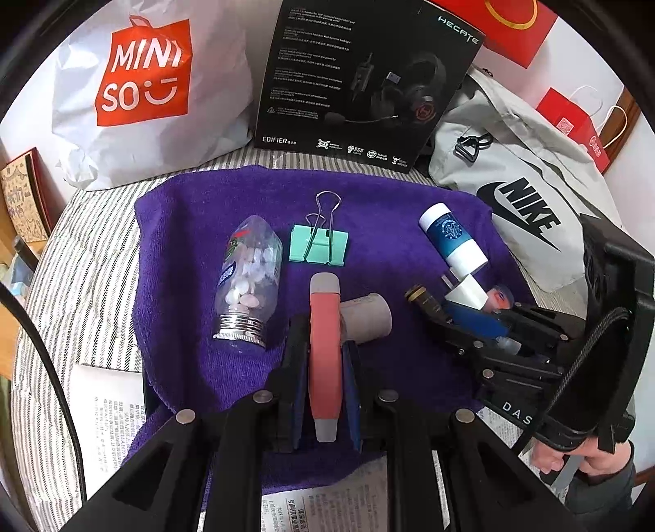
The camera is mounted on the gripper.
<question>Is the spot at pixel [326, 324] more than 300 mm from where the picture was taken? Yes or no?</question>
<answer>No</answer>
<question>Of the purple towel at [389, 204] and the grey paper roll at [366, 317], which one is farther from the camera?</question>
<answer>The purple towel</answer>
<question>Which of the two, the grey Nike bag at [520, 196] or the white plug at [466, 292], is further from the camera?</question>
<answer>The grey Nike bag</answer>
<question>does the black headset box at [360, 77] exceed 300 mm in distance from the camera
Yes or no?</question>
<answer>No</answer>
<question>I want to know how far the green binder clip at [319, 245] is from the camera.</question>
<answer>183 mm</answer>
